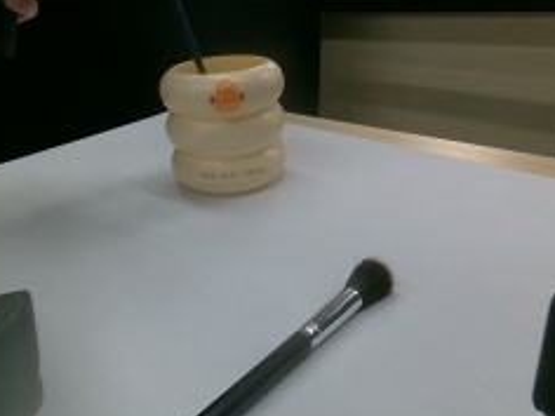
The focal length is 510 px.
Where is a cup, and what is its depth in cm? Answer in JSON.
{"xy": [224, 125], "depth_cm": 39.9}
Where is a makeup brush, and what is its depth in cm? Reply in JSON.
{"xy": [370, 280], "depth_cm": 28.2}
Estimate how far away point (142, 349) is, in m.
0.27
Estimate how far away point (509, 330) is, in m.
0.26
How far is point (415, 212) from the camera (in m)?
0.38
